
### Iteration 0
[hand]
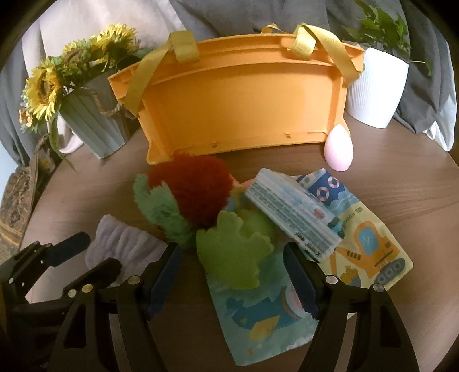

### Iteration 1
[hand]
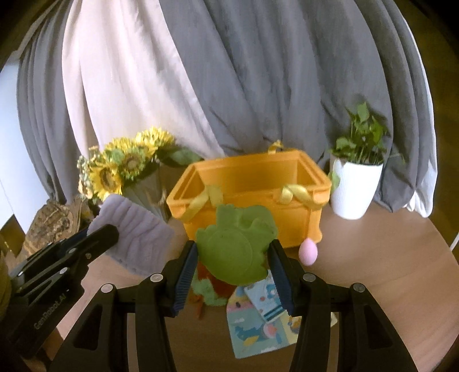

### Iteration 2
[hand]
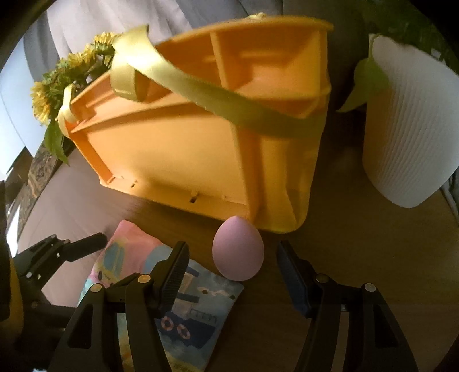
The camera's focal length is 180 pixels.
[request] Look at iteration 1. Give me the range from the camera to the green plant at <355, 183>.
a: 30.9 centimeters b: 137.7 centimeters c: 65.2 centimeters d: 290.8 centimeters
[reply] a
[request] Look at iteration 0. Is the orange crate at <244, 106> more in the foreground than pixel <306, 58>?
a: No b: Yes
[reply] a
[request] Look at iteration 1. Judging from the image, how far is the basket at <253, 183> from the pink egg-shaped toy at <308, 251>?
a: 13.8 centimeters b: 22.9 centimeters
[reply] b
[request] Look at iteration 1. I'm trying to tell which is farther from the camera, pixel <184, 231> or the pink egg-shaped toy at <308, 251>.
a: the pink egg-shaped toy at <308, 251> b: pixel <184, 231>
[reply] b
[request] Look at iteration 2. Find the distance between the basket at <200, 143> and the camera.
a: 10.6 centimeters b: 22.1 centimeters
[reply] a
